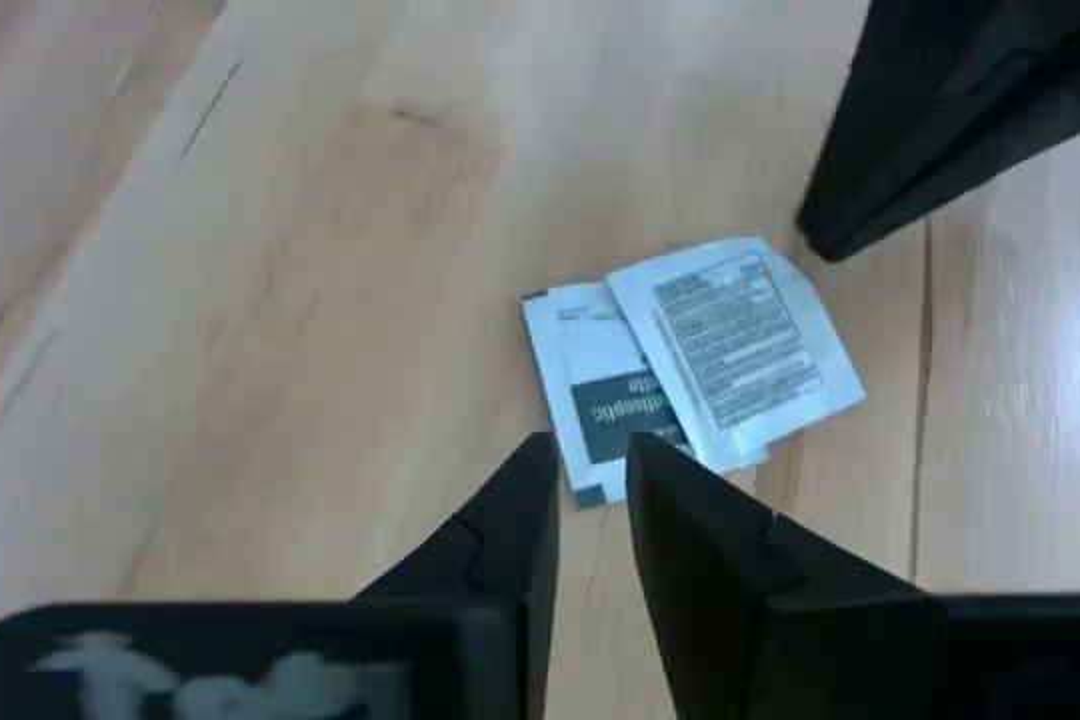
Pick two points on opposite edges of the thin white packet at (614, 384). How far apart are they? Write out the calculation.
Actual span ≈ 2.9 cm
Opposite edges: (548, 407), (653, 372)
Apparent span = √((653 - 548)² + (407 - 372)²) = 111 px
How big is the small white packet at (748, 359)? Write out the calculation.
Actual span ≈ 5.7 cm
Opposite edges: (693, 249), (786, 435)
Apparent span = √((786 - 693)² + (435 - 249)²) = 208 px
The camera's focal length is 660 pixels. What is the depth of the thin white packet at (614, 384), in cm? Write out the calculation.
Distance from the camera = focal length · actual span / apparent span = 660 · 2.9 / 111 = 17.2 cm
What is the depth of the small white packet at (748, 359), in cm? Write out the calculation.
Distance from the camera = focal length · actual span / apparent span = 660 · 5.7 / 208 = 18.1 cm
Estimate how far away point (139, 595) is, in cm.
13.5
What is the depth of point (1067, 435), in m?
0.184
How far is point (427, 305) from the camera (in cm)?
16.7
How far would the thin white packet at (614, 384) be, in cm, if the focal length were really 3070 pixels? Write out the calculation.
Distance from the camera = focal length · actual span / apparent span = 3070 · 2.9 / 111 = 80.2 cm
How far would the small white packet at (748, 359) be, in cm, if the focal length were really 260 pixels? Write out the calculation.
Distance from the camera = focal length · actual span / apparent span = 260 · 5.7 / 208 = 7.1 cm
